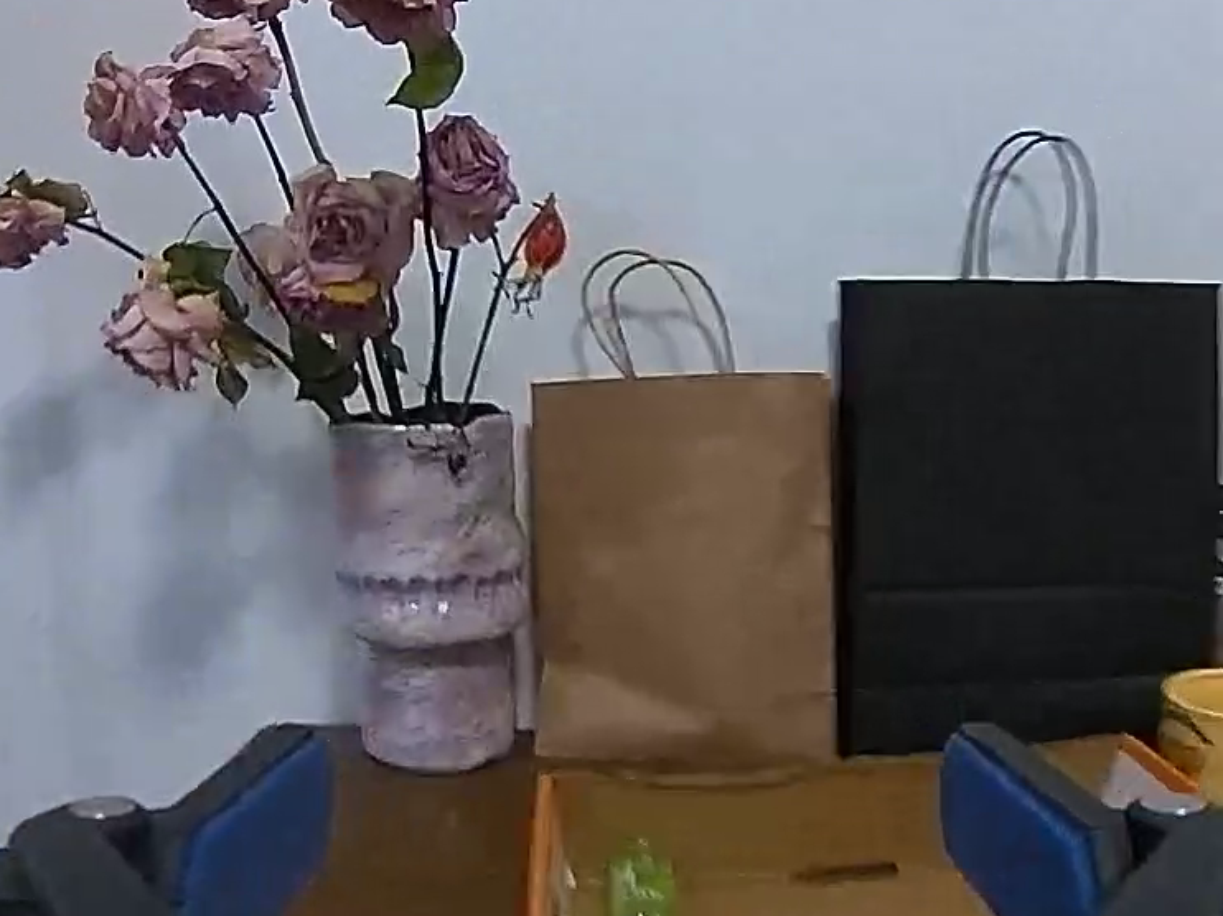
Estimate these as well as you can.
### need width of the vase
Approximately 120 mm.

